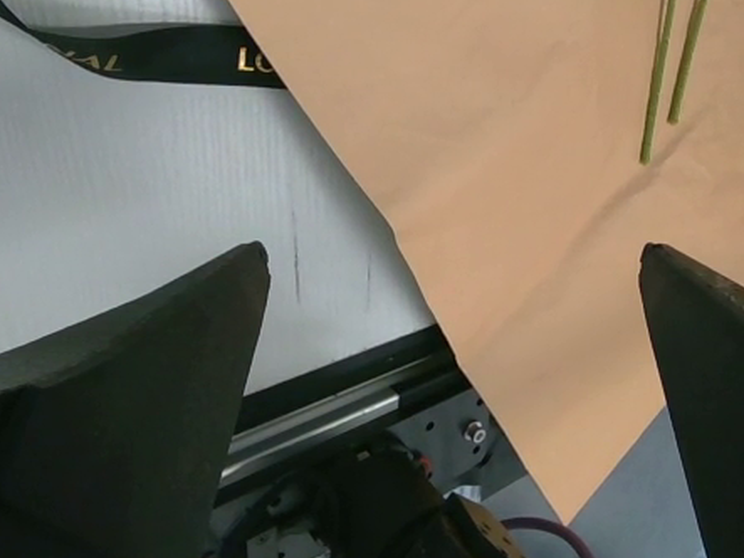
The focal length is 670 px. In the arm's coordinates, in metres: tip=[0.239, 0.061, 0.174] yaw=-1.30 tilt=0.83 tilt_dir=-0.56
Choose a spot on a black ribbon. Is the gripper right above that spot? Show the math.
Black ribbon: pixel (192, 54)
Where the gripper would land: (204, 113)
Offset right in the picture ~ -0.003 m
Offset up in the picture ~ 0.025 m
Picture right, in the arm's axes = (cos(yaw), sin(yaw)) = (cos(-1.30), sin(-1.30)) = (0.267, -0.964)
Picture up, in the arm's axes = (-sin(yaw), cos(yaw)) = (0.964, 0.267)
Move = offset right * picture right + offset up * picture up = -0.003 * (0.267, -0.964) + 0.025 * (0.964, 0.267) = (0.023, 0.010) m
Target = tip + move = (0.239, 0.061) + (0.023, 0.010) = (0.262, 0.071) m
Length of the move = sqrt(0.023**2 + 0.010**2) = 0.025 m
Lined up (within 0.02 m)? 0.025 >= 0.02, so no
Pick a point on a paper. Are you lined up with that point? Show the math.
Paper: pixel (461, 29)
Where the gripper would land: (204, 113)
Offset right in the picture ~ 0.121 m
Offset up in the picture ~ 0.022 m
Picture right, in the arm's axes = (cos(yaw), sin(yaw)) = (cos(-1.30), sin(-1.30)) = (0.267, -0.964)
Picture up, in the arm's axes = (-sin(yaw), cos(yaw)) = (0.964, 0.267)
Move = offset right * picture right + offset up * picture up = 0.121 * (0.267, -0.964) + 0.022 * (0.964, 0.267) = (0.054, -0.111) m
Target = tip + move = (0.239, 0.061) + (0.054, -0.111) = (0.293, -0.050) m
Length of the move = sqrt(0.054**2 + (-0.111)**2) = 0.123 m
Lined up (within 0.02 m)? 0.123 >= 0.02, so no
